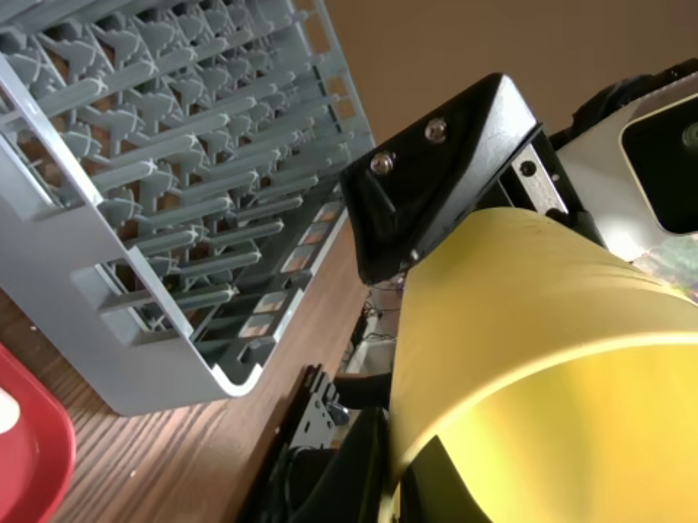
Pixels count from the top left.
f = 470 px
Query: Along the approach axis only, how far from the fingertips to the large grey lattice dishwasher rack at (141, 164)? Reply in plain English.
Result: For the fingertips to be even with the large grey lattice dishwasher rack at (141, 164), the arm must advance 8.8 inches.
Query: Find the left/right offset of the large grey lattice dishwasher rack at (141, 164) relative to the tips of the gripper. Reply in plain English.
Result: Relative to the jaws, the side-to-side position of the large grey lattice dishwasher rack at (141, 164) is 6.3 inches to the left.
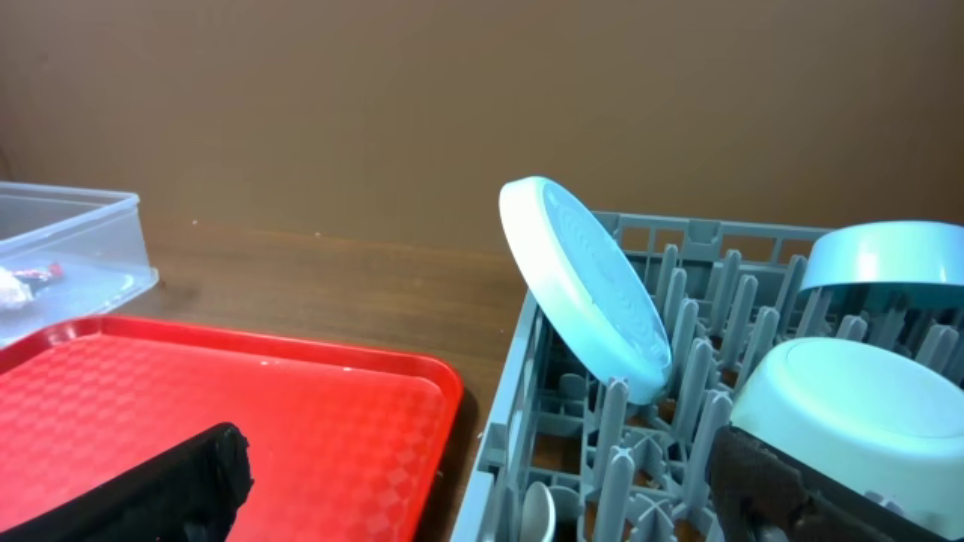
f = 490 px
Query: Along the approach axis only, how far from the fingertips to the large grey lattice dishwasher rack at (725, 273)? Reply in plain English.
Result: For the fingertips to be even with the large grey lattice dishwasher rack at (725, 273), the arm must advance 13.1 inches.
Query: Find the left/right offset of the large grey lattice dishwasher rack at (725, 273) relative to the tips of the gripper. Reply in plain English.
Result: Relative to the jaws, the side-to-side position of the large grey lattice dishwasher rack at (725, 273) is 8.8 inches to the right.
